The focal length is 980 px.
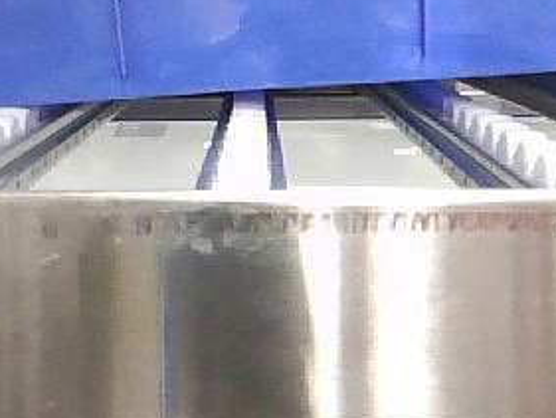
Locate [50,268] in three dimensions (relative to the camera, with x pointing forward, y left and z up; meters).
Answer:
(0.240, 0.055, -0.014)

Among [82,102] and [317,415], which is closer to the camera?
[317,415]

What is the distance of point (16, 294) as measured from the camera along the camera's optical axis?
241mm

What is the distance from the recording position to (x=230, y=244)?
0.785 feet

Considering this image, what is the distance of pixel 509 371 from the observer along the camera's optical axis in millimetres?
249

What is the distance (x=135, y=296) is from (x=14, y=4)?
40.7cm

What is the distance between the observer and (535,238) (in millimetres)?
241

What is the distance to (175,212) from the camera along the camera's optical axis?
23.5 centimetres

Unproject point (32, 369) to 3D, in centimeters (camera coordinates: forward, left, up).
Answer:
(24.5, 6.1, -4.0)

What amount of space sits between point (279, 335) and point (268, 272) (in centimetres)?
1.6

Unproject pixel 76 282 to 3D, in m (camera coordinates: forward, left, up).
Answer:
(0.241, 0.049, -0.018)

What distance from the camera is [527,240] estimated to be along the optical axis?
241 mm

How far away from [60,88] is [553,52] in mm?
308

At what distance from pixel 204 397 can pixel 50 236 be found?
0.180ft

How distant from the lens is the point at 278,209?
23.5 centimetres

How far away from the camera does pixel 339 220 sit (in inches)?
9.36

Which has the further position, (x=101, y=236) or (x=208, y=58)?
(x=208, y=58)

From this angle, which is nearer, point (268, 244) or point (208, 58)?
point (268, 244)

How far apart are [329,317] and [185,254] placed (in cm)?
3.9

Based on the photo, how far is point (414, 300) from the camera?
9.58 inches

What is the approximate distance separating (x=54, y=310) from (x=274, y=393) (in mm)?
58
